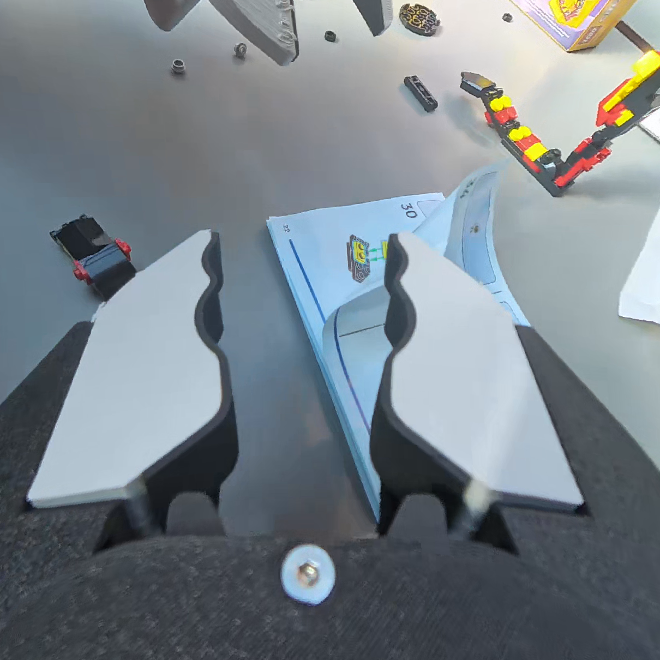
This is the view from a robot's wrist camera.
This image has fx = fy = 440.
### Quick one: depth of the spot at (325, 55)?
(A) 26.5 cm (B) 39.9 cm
A

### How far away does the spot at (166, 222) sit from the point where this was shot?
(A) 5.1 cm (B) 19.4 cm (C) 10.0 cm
B

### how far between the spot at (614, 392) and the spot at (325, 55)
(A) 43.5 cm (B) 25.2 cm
B

